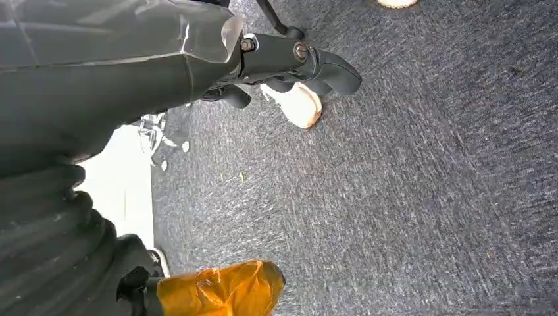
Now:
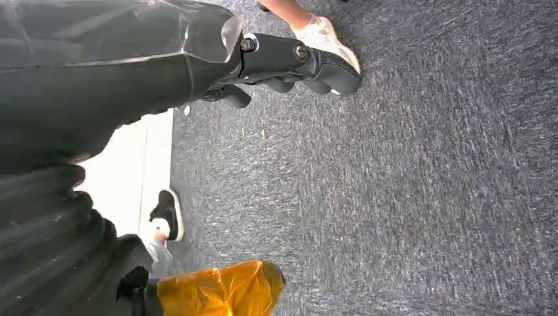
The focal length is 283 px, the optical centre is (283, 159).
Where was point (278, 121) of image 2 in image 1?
[253, 162]
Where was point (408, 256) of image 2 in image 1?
[398, 271]
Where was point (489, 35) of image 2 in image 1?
[424, 59]
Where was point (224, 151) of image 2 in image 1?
[205, 200]
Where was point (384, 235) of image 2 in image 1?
[371, 255]
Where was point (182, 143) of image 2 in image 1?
[163, 199]
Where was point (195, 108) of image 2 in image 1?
[172, 162]
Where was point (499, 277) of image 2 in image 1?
[483, 275]
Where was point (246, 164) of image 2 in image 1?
[229, 208]
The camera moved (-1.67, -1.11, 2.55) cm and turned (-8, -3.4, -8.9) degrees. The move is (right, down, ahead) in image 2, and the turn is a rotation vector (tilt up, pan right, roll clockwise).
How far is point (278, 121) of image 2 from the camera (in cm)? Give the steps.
Same point in image 1: (253, 162)
Lens distortion: small
With the camera's turn undone = (253, 162) rotated by (8, 3.4, 8.9) degrees = (273, 119)
Disparity in x = 273 − 278 = -5 px, too small to triangulate
Depth ≈ 94.8 cm
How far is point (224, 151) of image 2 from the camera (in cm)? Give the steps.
Same point in image 1: (205, 200)
Lens distortion: small
With the camera's turn undone = (205, 200) rotated by (8, 3.4, 8.9) degrees = (221, 149)
Disparity in x = 221 − 224 = -3 px, too small to triangulate
Depth ≈ 112.9 cm
